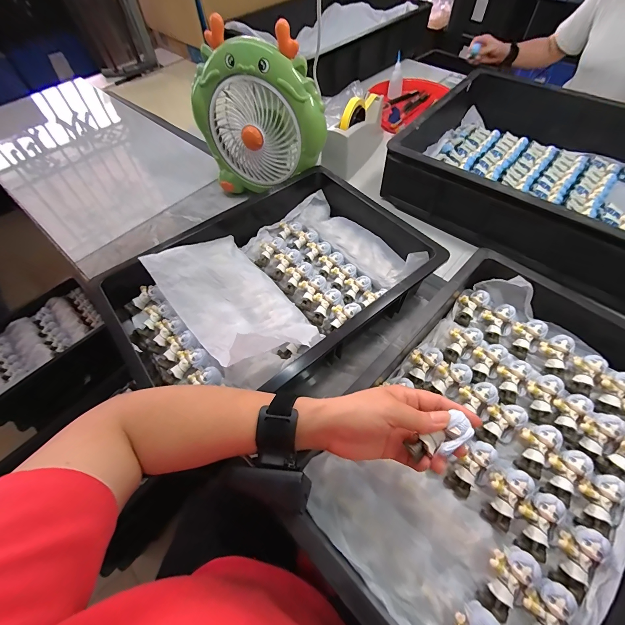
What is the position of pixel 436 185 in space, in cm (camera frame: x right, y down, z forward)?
(22.0, -22.7, 53.8)

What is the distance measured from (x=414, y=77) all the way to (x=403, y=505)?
107.9cm

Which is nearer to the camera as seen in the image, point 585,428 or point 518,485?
point 518,485

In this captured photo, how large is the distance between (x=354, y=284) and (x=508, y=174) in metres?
0.428

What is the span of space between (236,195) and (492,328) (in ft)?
1.909

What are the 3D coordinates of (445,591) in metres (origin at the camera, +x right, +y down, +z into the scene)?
(0.129, 0.272, 0.294)

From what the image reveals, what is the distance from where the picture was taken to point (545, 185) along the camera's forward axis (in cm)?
60.4

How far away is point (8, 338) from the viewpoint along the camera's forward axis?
1.367 m

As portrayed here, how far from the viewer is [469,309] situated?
1.473ft

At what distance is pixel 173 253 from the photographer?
47.0cm

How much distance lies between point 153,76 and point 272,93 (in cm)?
102.5

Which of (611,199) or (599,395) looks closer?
(599,395)

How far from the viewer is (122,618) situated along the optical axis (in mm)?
194

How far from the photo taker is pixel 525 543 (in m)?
0.313

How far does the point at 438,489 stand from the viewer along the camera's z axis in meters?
0.339

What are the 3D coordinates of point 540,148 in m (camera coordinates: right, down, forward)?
(0.503, -0.363, 0.667)

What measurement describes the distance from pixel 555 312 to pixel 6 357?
190.0cm

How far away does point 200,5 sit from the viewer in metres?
0.821

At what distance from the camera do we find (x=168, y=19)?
1.037 meters

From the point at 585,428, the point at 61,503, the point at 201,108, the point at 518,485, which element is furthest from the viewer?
the point at 201,108

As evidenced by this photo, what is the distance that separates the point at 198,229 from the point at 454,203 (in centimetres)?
45.3

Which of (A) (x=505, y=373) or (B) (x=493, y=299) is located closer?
(A) (x=505, y=373)

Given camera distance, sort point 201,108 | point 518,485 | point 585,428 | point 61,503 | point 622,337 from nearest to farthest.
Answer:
point 61,503
point 518,485
point 585,428
point 622,337
point 201,108
